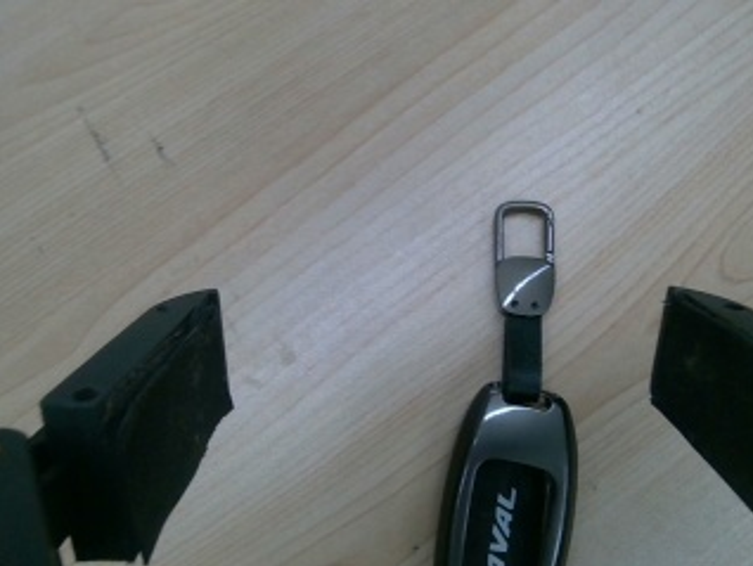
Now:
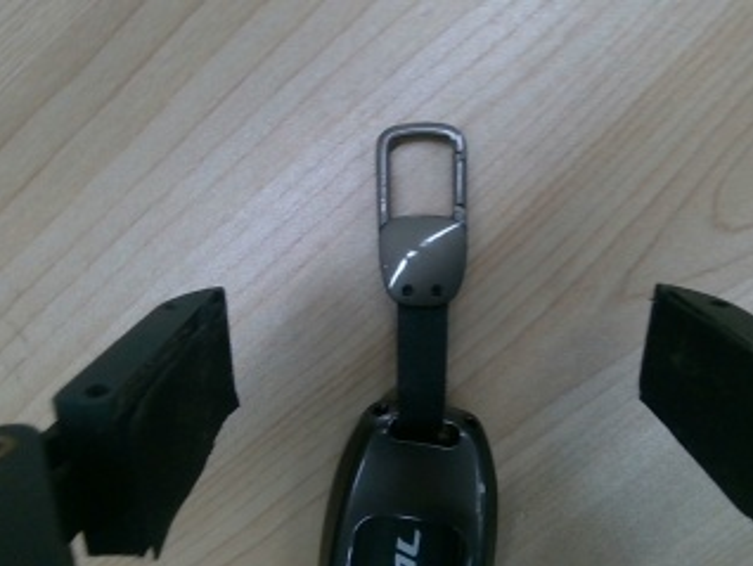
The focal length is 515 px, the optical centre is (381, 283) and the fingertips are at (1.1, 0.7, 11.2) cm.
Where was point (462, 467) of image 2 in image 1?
[554, 427]
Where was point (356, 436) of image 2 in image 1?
[476, 403]
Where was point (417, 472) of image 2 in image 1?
[521, 428]
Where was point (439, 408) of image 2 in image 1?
[536, 386]
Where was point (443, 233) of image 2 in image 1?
[539, 269]
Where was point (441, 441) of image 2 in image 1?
[539, 406]
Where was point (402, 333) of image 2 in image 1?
[509, 336]
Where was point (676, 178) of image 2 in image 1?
[693, 246]
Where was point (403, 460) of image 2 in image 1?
[512, 419]
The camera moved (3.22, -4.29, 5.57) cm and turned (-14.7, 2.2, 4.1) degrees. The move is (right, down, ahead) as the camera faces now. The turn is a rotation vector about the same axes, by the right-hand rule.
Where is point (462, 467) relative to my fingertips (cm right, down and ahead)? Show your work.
Same point in image 1: (554, 427)
Lens distortion: small
Corrected for the turn = (554, 427) rotated by (14.7, -2.2, -4.1) degrees = (532, 279)
Disparity in y = 279 - 467 = -188 px
Pixels from centre = 279 - 283 = -4 px
Depth = (focal length * move down - pixels from centre * move ahead) / disparity = (515 * (-4.29) - (-4) * 5.57) / (-188) = (-2209.35 - (-22.28)) / (-188) = -2187.07 / (-188) = 11.6 cm
Right of the camera = (x - centre x) * depth / focal length = (462 - 381) * 11.6 / 515 = 1.8 cm
Down from the camera = (y - centre y) * depth / focal length = (467 - 283) * 11.6 / 515 = 4.1 cm
From the fingertips = (right, down, depth) - fingertips = (1.8, 4.1, 11.6) - (1.1, 0.7, 11.2) = (0.7, 3.4, 0.4) cm
Is that point where the fingertips would close? no
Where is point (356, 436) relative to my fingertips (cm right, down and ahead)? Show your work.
Same point in image 1: (476, 403)
Lens distortion: small
Corrected for the turn = (476, 403) rotated by (14.7, -2.2, -4.1) degrees = (457, 262)
Disparity in y = 262 - 436 = -174 px
Pixels from centre = 262 - 283 = -21 px
Depth = (focal length * move down - pixels from centre * move ahead) / disparity = (515 * (-4.29) - (-21) * 5.57) / (-174) = (-2209.35 - (-116.97)) / (-174) = -2092.38 / (-174) = 12.0 cm
Right of the camera = (x - centre x) * depth / focal length = (356 - 381) * 12.0 / 515 = -0.6 cm
Down from the camera = (y - centre y) * depth / focal length = (436 - 283) * 12.0 / 515 = 3.6 cm
From the fingertips = (right, down, depth) - fingertips = (-0.6, 3.6, 12.0) - (1.1, 0.7, 11.2) = (-1.7, 2.9, 0.8) cm
Is that point where the fingertips would close? no
